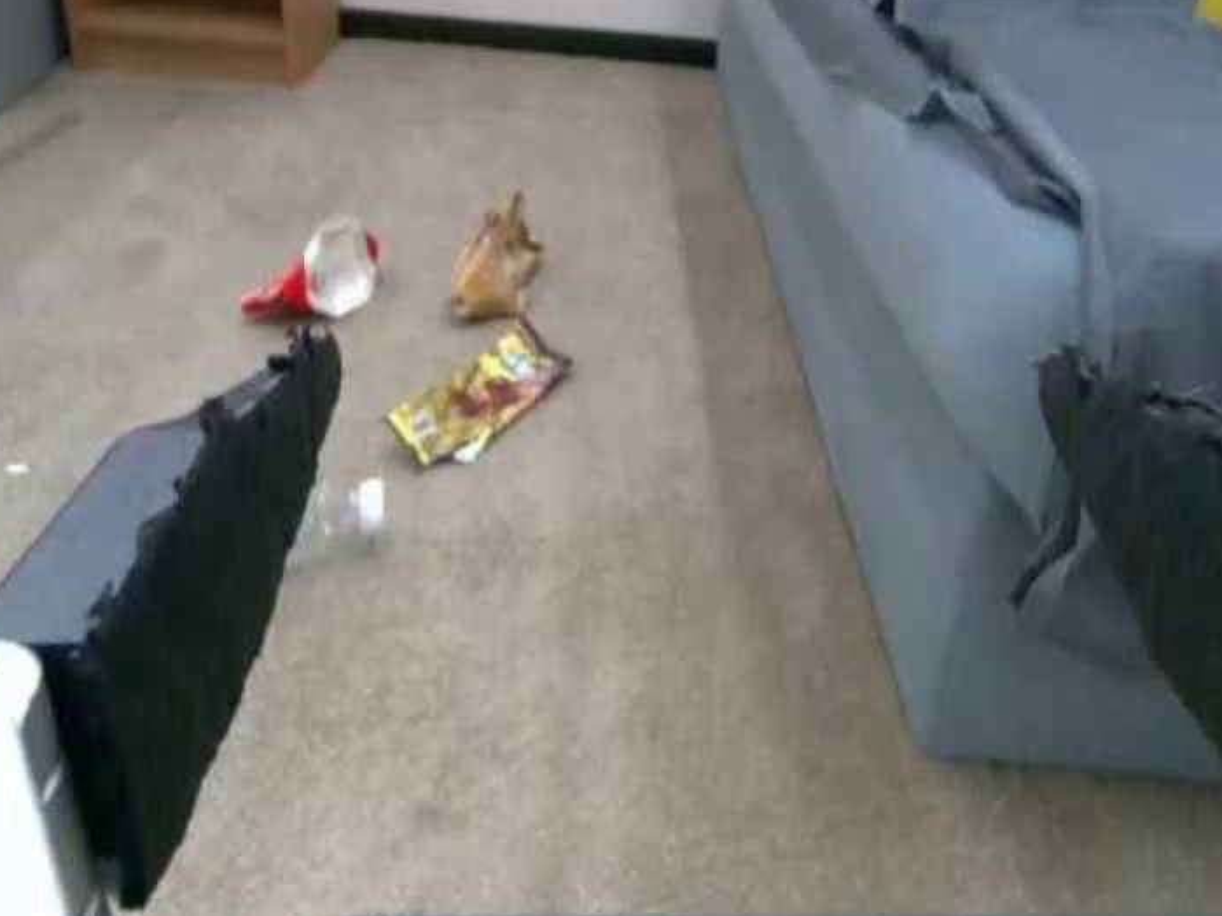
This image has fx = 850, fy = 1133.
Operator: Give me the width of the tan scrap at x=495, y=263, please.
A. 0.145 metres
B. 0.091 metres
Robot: B
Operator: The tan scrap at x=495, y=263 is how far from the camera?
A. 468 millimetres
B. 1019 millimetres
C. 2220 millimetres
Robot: B
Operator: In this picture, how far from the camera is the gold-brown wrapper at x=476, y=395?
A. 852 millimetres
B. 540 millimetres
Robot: A
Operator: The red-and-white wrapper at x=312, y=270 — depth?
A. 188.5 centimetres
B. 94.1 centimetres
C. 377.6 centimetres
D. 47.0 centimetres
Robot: B
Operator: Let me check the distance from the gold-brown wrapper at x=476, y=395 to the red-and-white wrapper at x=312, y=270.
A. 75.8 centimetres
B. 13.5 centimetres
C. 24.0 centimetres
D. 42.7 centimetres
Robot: C
